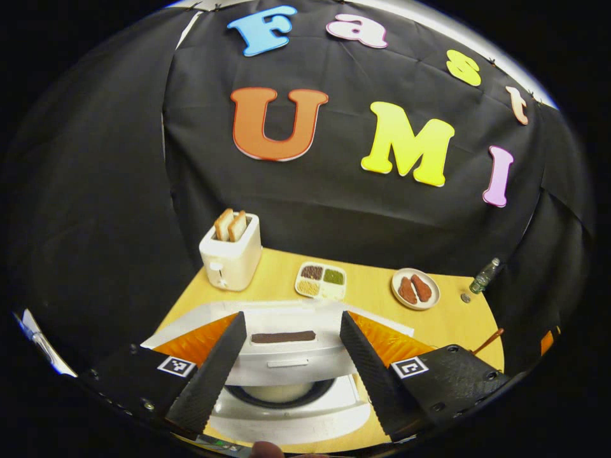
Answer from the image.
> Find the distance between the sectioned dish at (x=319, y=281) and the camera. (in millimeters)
~567 mm
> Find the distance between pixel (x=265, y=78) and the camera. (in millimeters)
~470 mm
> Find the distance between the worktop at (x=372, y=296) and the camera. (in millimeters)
~557 mm
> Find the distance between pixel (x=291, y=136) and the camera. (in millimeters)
~580 mm
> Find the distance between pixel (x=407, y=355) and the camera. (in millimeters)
~79 mm
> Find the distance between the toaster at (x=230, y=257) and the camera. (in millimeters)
~442 mm
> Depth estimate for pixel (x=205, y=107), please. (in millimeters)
~503 mm
